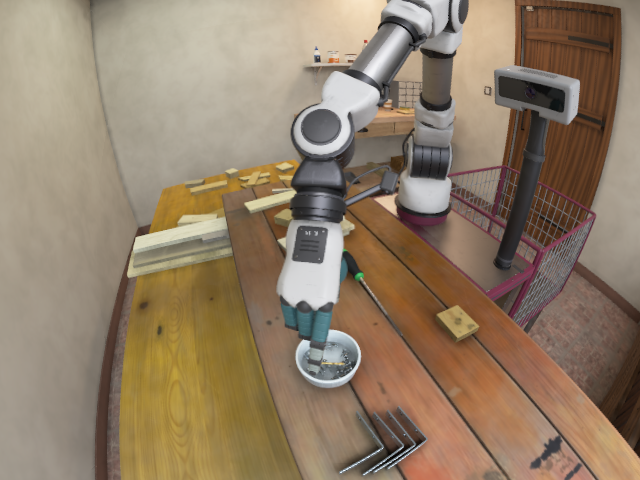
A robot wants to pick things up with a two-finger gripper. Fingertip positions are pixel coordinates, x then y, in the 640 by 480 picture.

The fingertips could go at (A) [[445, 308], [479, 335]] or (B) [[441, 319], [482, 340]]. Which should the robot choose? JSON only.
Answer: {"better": "A", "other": "finger_hits_object"}

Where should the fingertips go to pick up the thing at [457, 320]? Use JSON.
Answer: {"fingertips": [[439, 336], [473, 316]]}

